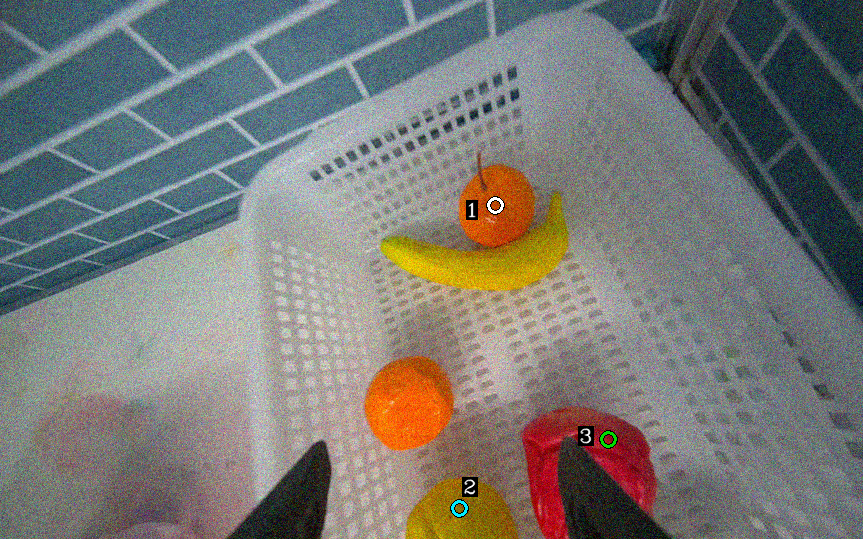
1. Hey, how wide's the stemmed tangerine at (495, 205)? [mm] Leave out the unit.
58
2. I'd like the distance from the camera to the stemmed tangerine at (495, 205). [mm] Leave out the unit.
228
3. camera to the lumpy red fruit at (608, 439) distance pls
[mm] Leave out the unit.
159
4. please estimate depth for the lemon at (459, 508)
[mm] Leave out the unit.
168
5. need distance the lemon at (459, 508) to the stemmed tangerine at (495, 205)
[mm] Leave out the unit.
183
